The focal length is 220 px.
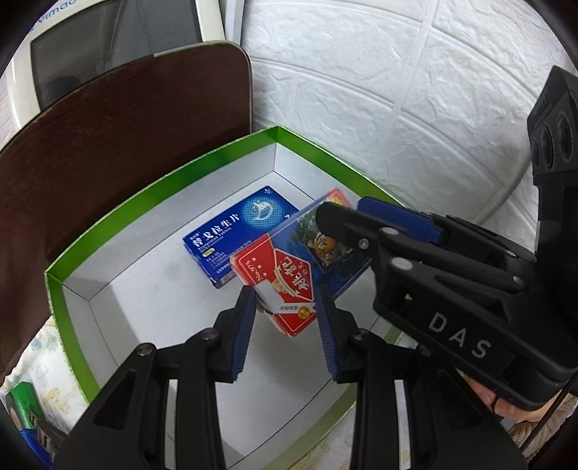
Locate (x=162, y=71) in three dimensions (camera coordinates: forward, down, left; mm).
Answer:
(105, -118, 92)

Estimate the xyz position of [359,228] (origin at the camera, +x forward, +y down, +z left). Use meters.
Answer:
(0.098, -0.004, -0.032)

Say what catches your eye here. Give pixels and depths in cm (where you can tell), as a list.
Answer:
- dark brown board [108,137]
- patterned cloth [46,361]
- green packet [23,401]
- blue medicine carton [231,231]: 19.4 cm
- white textured wall [397,90]: 12.4 cm
- tiger pack [325,249]: 13.2 cm

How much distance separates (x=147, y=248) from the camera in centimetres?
18.4

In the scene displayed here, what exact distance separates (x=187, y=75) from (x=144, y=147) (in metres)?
0.07

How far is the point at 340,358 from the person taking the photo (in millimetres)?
68

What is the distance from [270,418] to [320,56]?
0.29 metres

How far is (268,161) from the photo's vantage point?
0.25m

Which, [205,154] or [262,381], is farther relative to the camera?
[205,154]

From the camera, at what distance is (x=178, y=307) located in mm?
166

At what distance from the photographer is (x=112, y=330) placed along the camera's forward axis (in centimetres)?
13.9

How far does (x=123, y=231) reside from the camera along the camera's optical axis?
5.92 inches

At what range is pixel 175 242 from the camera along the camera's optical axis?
0.654 feet

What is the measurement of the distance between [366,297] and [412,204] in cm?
9.6

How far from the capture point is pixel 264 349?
0.522 feet

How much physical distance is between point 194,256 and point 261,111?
0.574ft

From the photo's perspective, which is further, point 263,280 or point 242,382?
point 242,382
